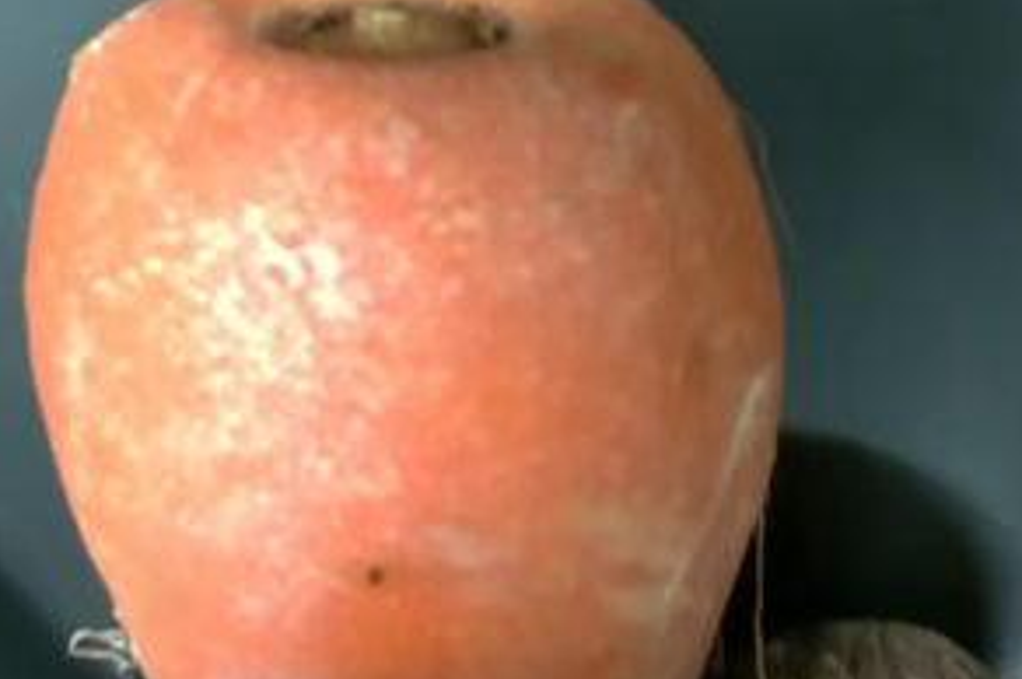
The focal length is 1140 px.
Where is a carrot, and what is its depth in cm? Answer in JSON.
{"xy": [407, 288], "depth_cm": 6.1}
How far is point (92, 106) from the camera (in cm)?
7.2
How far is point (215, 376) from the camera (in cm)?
6.5
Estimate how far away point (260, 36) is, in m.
0.070
